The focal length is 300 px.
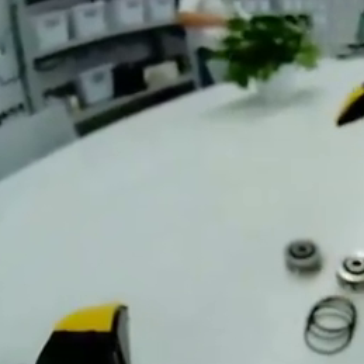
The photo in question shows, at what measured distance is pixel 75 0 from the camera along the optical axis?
227.4cm

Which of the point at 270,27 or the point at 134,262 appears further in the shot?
the point at 270,27

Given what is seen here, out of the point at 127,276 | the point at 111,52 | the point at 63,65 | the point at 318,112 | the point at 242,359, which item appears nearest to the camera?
the point at 242,359

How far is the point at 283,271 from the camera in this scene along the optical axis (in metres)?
0.307

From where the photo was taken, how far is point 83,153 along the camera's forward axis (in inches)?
37.63

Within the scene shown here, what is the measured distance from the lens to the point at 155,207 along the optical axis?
0.516 meters

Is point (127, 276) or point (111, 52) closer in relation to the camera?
point (127, 276)

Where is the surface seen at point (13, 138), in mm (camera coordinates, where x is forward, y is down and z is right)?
(1131, -167, -742)

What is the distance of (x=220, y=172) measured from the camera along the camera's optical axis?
22.59 inches

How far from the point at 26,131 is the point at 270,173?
3.547 feet

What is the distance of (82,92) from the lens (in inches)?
92.32

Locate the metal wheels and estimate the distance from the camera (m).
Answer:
(357, 270), 0.245 m

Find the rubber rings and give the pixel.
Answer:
(330, 323)

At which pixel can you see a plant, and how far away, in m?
(267, 47), 0.810 m

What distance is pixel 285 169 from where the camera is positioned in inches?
20.16

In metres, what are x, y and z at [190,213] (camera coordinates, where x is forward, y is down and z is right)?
(0.472, 0.048, 0.013)

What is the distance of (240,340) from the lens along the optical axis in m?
0.247

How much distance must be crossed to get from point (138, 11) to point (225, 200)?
7.147 ft

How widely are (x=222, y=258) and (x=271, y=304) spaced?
98 mm

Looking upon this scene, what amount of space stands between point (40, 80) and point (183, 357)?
2.721m
